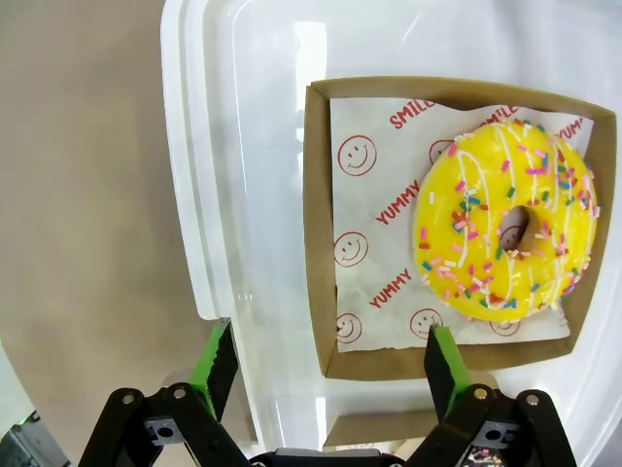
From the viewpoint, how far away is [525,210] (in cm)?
15.3

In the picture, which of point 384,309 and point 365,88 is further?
point 384,309

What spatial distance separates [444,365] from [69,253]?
0.222m

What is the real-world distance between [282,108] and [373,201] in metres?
0.059

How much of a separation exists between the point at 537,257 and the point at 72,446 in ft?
1.463

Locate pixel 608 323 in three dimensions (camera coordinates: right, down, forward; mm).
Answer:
(200, 56, 173)

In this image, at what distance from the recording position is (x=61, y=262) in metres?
0.194

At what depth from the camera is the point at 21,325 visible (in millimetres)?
220

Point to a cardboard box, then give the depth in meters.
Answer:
(321, 234), 0.154 meters

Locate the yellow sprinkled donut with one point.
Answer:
(505,222)

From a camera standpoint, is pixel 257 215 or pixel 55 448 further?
pixel 55 448

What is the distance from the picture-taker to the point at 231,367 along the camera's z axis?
0.130 meters

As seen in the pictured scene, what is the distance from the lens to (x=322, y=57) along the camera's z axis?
5.51 inches

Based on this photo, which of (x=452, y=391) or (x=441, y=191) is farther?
(x=441, y=191)

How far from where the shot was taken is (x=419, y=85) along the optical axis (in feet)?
0.402

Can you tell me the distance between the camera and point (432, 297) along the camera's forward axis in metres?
0.175

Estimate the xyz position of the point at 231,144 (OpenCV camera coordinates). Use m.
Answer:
(-0.037, -0.044, 0.154)

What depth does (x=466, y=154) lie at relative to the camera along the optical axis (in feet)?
0.408

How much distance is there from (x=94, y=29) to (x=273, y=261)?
167 millimetres
